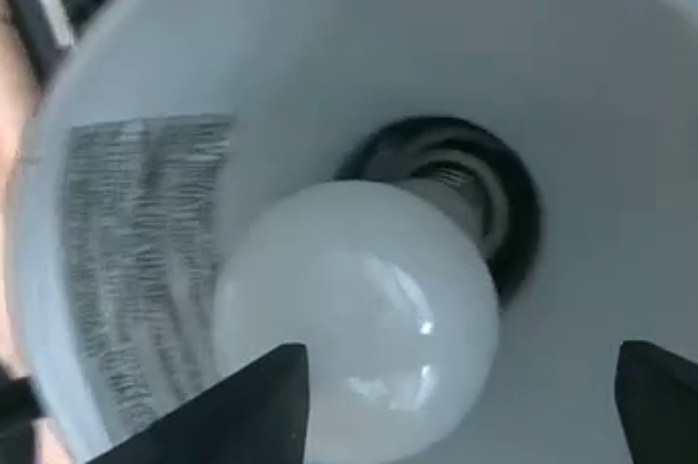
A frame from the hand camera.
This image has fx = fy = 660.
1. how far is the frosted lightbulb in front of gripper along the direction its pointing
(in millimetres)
23 mm
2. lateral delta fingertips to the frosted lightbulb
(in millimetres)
21 mm left
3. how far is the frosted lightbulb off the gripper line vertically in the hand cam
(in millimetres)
7 mm up
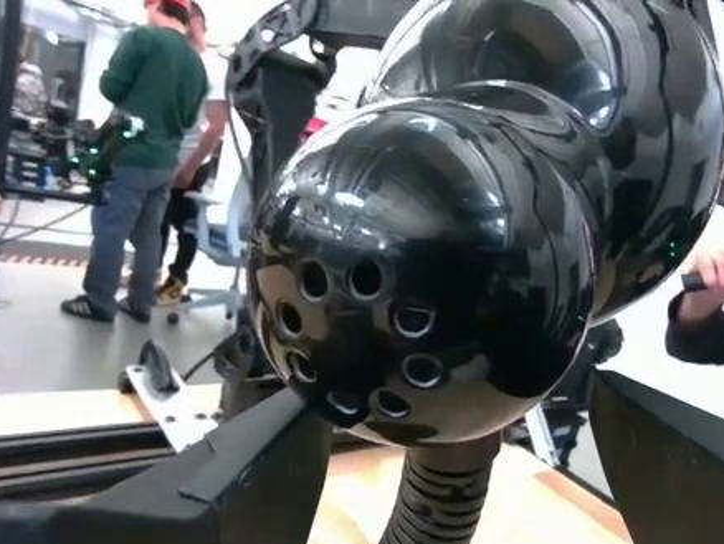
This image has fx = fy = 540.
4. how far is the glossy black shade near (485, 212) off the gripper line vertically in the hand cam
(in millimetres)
43 mm up
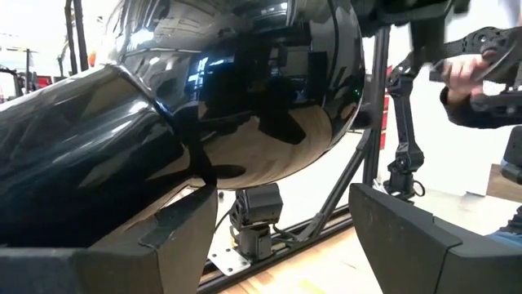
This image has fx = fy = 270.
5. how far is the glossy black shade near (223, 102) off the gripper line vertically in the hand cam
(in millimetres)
39 mm up
